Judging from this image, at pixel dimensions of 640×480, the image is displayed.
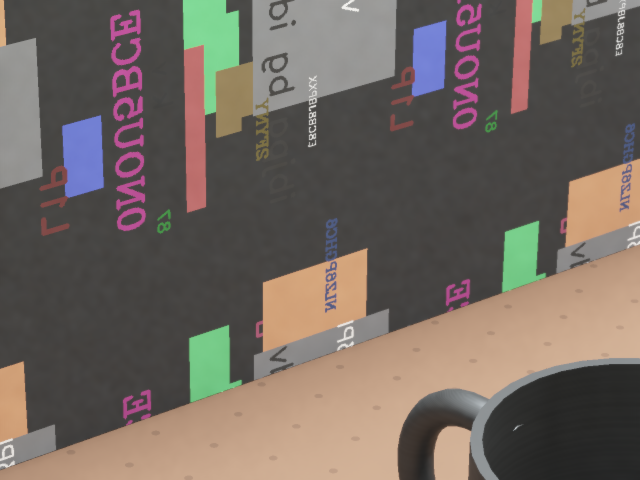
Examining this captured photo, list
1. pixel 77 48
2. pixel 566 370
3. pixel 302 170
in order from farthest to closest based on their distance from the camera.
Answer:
pixel 302 170, pixel 77 48, pixel 566 370

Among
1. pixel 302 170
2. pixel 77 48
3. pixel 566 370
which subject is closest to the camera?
pixel 566 370

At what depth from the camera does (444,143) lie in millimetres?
796

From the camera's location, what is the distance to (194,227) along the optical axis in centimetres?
74.7

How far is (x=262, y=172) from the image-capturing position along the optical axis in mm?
755

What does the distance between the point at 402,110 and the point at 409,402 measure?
0.305 feet

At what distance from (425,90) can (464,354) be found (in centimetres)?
8.9

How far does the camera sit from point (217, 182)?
74.5cm

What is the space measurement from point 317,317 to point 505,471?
0.169 m

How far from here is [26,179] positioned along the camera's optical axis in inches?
27.67

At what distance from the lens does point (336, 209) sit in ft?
2.556

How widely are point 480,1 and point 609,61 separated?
6.7 centimetres

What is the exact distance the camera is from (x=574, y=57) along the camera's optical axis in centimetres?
81.6

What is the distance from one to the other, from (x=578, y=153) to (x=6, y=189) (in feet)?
0.735

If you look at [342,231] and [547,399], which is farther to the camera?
[342,231]

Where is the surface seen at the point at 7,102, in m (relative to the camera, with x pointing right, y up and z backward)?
(-0.088, 0.039, -0.689)

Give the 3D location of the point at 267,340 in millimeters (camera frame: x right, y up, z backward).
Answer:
(-17, -32, -783)

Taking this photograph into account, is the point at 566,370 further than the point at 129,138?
No

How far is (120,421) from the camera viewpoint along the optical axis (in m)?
0.760

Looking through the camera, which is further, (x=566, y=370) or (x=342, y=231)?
(x=342, y=231)

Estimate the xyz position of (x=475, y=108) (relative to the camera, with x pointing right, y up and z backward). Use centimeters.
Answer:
(5.1, 4.3, -79.8)

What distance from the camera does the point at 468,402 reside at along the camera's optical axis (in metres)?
0.639

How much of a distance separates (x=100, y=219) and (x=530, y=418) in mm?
158
